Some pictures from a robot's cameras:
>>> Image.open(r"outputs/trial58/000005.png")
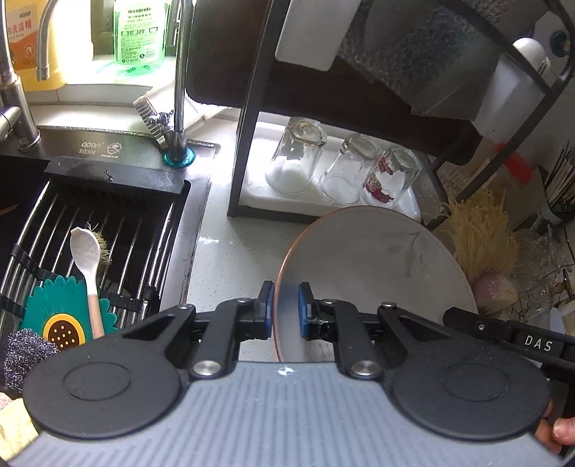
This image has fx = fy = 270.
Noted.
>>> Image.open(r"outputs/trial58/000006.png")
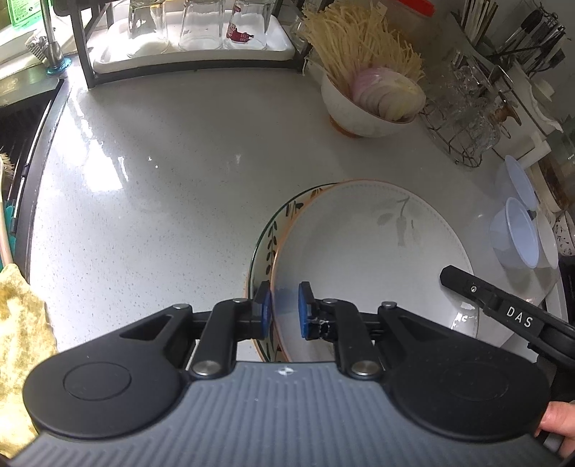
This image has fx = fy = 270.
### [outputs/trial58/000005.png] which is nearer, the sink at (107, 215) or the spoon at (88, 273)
The spoon

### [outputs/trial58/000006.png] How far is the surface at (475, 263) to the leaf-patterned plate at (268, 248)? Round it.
~0.30 m

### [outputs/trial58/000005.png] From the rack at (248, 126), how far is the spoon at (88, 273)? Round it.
~0.27 m

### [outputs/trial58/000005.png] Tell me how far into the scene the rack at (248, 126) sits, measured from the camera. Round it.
~0.21 m

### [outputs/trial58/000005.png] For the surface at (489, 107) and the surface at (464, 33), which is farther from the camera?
The surface at (489, 107)

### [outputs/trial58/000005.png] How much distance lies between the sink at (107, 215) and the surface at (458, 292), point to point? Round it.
~0.43 m

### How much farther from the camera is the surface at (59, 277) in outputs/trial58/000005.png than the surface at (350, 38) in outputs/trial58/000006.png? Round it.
0.05 m

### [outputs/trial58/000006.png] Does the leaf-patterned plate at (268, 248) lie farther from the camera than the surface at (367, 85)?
No

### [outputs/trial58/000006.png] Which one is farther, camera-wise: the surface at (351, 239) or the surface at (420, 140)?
The surface at (420, 140)

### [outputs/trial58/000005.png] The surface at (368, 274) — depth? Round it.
~0.21 m

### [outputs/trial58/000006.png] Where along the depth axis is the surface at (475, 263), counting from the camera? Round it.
~0.30 m

